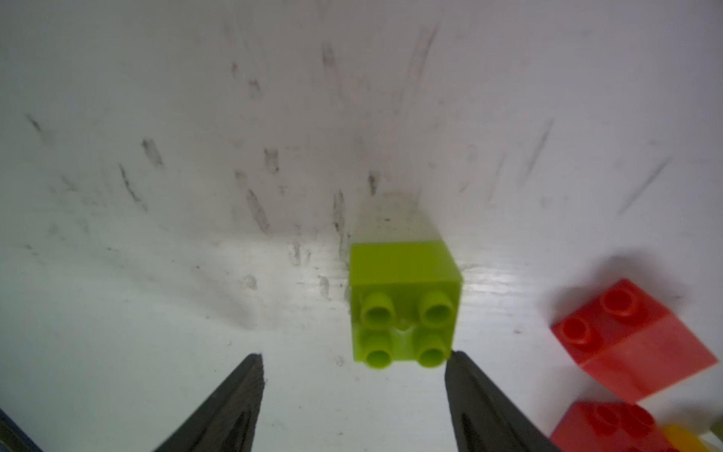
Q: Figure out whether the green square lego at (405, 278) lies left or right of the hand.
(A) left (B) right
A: B
